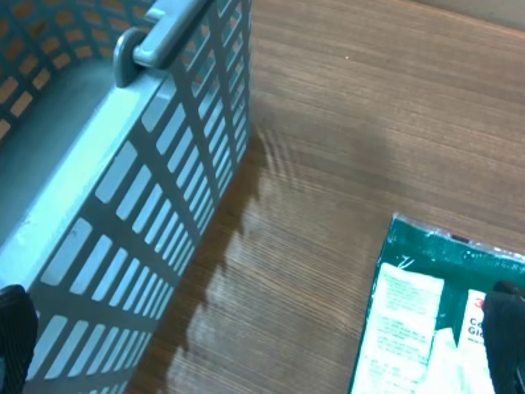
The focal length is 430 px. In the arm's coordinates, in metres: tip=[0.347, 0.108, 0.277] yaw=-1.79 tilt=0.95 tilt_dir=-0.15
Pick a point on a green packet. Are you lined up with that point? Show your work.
Green packet: at (439, 270)
Going straight down, the gripper lands at: (292, 366)
Offset right in the image ≈ 0.125 m
Offset up in the image ≈ 0.073 m
Image right, in the arm's axes = (cos(yaw), sin(yaw)) = (cos(-1.79), sin(-1.79)) = (-0.217, -0.976)
Image up, in the arm's axes = (-sin(yaw), cos(yaw)) = (0.976, -0.217)
Move = offset right × image right + offset up × image up = 0.125 × (-0.217, -0.976) + 0.073 × (0.976, -0.217) = (0.044, -0.138) m
Target = tip + move = (0.347, 0.108) + (0.044, -0.138) = (0.391, -0.030) m
Length of the move = √(0.044² + (-0.138)²) = 0.145 m
Lined up (within 0.02 m)? 0.145 ≥ 0.02, so no
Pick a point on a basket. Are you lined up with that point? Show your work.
Basket: at (42, 45)
Going straight down, the gripper lands at: (292, 366)
Offset right in the image ≈ -0.246 m
Offset up in the image ≈ 0.293 m
Image right, in the arm's axes = (cos(yaw), sin(yaw)) = (cos(-1.79), sin(-1.79)) = (-0.217, -0.976)
Image up, in the arm's axes = (-sin(yaw), cos(yaw)) = (0.976, -0.217)
Move = offset right × image right + offset up × image up = -0.246 × (-0.217, -0.976) + 0.293 × (0.976, -0.217) = (0.339, 0.177) m
Target = tip + move = (0.347, 0.108) + (0.339, 0.177) = (0.686, 0.285) m
Length of the move = √(0.339² + 0.177²) = 0.382 m
Lined up (within 0.02 m)? 0.382 ≥ 0.02, so no
